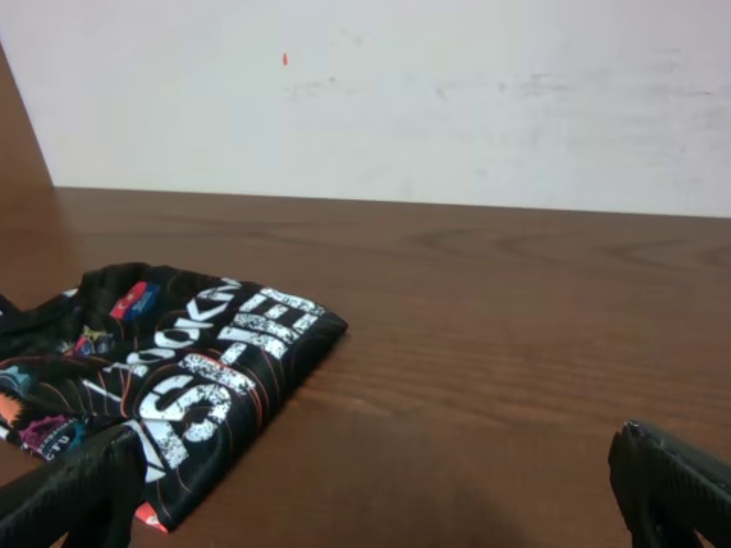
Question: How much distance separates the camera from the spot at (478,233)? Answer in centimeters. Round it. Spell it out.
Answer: Fifty-four centimetres.

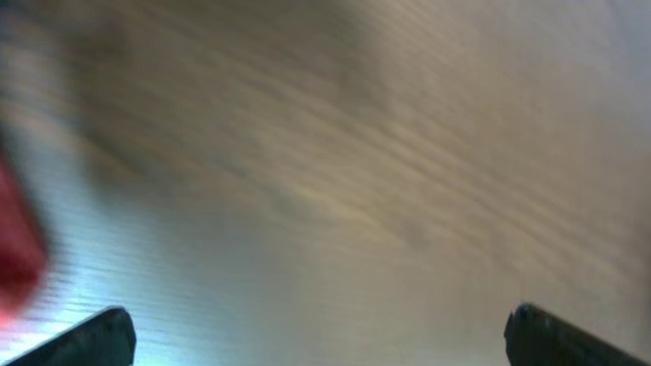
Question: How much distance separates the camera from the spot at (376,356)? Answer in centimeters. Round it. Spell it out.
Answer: Twenty-five centimetres.

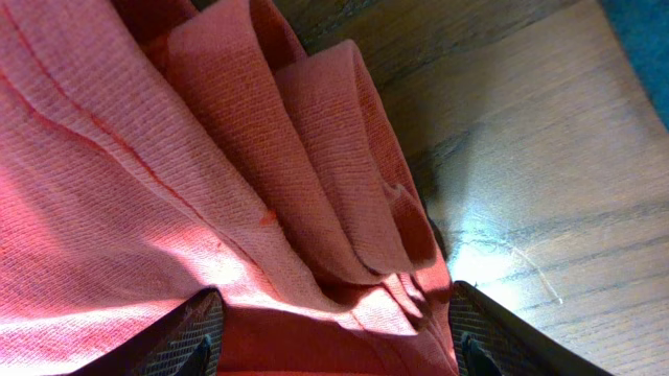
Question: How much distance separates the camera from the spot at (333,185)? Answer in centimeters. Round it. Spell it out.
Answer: Seven centimetres.

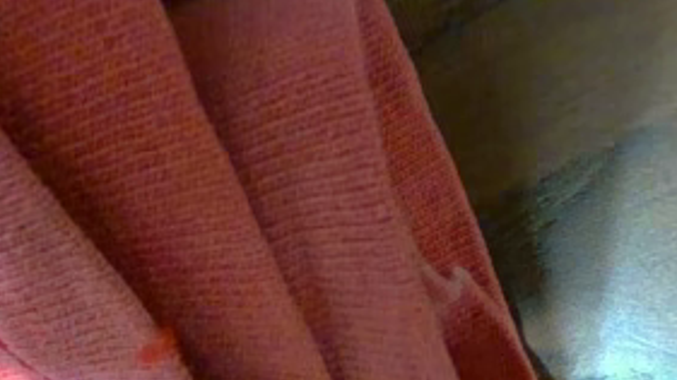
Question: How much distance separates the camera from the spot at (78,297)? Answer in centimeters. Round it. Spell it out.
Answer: Six centimetres.

